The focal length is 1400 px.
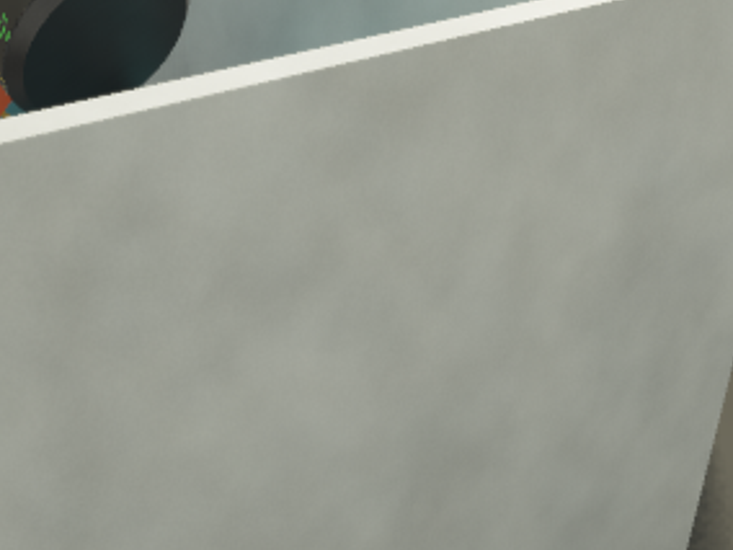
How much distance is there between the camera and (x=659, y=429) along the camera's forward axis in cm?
45.3

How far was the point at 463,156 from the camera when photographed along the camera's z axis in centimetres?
33.0

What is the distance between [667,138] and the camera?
386mm

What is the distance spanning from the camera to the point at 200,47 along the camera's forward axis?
0.63 m

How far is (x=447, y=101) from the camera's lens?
0.32 metres
